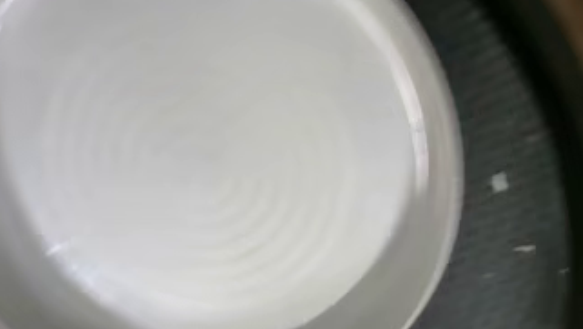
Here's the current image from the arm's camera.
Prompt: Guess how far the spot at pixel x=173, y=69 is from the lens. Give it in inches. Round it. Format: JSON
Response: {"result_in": 9}

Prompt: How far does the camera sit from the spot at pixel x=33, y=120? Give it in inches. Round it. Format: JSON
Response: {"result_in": 9}

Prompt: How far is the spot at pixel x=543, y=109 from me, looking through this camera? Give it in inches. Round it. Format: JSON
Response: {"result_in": 8}

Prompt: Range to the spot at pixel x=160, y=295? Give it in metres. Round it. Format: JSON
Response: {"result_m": 0.24}

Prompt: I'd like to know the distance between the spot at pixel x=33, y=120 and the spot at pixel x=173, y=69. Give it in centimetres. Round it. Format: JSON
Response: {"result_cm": 6}

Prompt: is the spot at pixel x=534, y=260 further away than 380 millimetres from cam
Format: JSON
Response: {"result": false}

